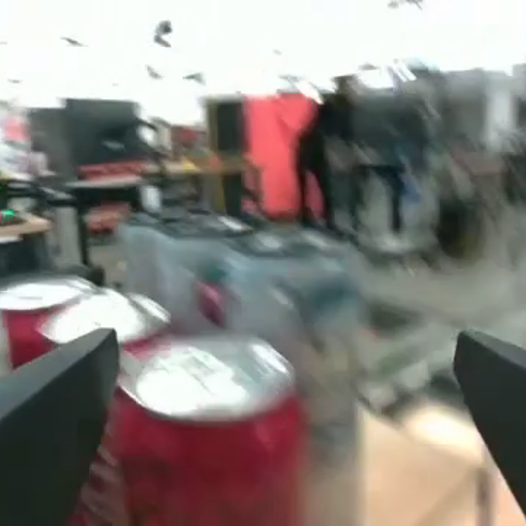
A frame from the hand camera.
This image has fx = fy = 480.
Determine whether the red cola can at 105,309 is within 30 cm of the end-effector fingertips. yes
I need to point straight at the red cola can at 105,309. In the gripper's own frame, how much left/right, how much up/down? left by 7.3 cm / down by 3.5 cm
